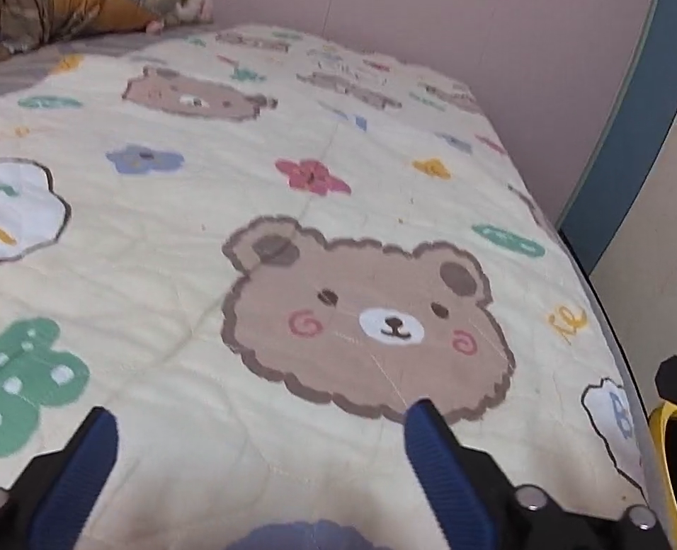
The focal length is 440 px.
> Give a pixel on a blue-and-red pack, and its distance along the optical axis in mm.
This photo doesn't show any blue-and-red pack.
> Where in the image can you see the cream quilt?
(x=147, y=269)
